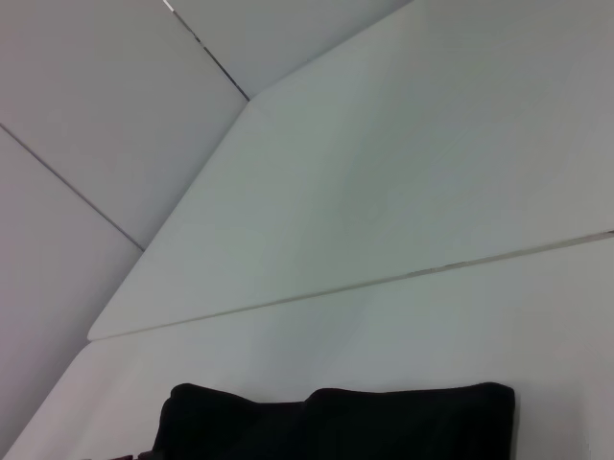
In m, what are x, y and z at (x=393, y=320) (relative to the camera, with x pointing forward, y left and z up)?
(0.412, -0.058, -0.063)

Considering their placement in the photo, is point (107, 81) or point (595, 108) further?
point (107, 81)

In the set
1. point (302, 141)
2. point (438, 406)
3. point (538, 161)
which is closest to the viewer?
point (438, 406)

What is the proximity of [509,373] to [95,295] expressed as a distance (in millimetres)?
706

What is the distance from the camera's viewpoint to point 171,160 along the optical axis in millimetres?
1002

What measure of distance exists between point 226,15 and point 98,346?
59.5cm

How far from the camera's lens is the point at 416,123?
0.60m

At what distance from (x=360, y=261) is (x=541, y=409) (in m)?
0.22

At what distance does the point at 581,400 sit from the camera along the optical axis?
0.929ft

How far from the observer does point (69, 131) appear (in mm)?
879

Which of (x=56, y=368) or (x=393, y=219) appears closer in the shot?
(x=393, y=219)

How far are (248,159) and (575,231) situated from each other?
0.60 meters

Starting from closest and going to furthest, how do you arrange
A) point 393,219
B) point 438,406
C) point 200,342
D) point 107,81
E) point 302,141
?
point 438,406 < point 393,219 < point 200,342 < point 302,141 < point 107,81

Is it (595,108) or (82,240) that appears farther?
(82,240)

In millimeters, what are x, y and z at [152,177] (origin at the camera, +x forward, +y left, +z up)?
(971, 267, 90)

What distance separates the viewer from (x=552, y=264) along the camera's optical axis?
35.5 centimetres

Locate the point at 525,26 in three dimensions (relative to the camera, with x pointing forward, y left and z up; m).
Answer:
(0.599, -0.217, 0.210)

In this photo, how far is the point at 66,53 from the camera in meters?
0.89

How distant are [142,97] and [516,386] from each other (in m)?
0.83

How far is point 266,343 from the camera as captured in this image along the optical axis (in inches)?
19.68

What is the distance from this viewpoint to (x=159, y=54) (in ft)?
3.32

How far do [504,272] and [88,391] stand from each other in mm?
515

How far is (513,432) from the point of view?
0.968ft
